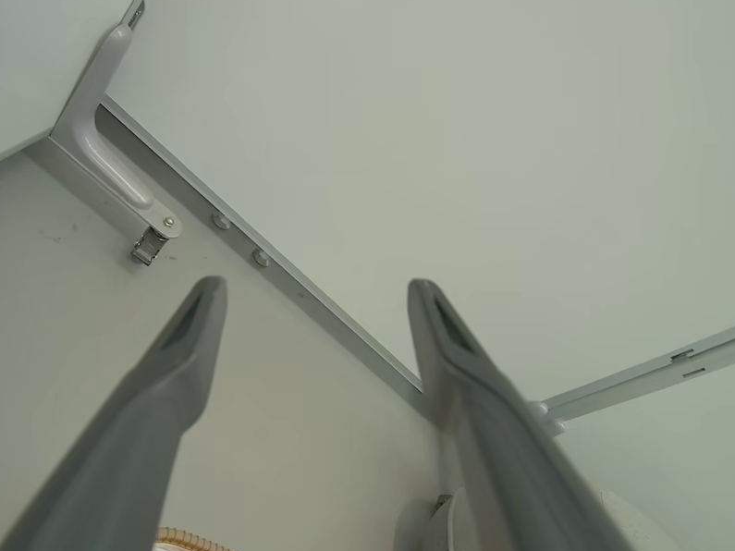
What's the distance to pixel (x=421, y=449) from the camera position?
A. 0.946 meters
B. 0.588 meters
A
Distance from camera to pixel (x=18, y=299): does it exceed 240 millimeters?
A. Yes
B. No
A
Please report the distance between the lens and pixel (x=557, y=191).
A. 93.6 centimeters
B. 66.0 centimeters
B
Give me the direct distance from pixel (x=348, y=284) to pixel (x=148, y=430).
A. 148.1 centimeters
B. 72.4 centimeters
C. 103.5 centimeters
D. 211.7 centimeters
B
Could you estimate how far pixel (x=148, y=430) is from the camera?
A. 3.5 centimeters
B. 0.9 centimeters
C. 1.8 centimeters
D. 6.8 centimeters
D
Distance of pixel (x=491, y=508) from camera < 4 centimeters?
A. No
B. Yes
A
